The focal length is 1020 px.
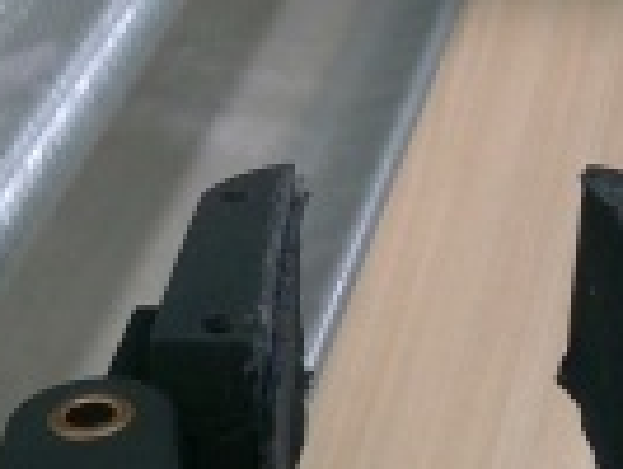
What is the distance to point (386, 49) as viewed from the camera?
0.412 meters

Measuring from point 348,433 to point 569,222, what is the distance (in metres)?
0.111

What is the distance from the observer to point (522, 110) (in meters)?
0.391

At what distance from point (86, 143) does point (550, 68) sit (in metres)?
0.296

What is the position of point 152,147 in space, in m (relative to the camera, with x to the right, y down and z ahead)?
(-0.060, -0.033, 0.388)

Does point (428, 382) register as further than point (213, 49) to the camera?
No

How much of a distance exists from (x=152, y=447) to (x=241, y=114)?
334 mm

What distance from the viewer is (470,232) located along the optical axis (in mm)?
360

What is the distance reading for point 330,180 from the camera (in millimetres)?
376

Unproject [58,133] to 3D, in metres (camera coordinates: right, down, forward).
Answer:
(-0.034, -0.014, 0.138)

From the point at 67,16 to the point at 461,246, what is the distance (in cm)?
22.7

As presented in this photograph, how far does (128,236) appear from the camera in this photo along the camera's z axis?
1.203 ft

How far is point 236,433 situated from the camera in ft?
0.251

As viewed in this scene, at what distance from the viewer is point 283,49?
0.414 metres

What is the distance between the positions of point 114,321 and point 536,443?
0.144m

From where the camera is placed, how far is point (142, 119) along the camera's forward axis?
1.300 feet

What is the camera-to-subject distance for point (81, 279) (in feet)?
1.172

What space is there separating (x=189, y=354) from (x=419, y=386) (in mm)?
260

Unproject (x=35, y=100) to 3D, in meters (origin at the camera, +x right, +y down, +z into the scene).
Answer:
(-0.038, -0.019, 0.141)
